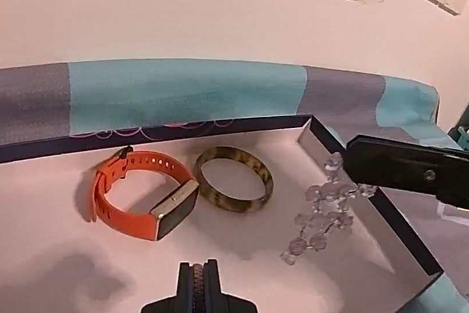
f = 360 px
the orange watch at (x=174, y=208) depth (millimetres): 208
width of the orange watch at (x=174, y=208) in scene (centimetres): 7
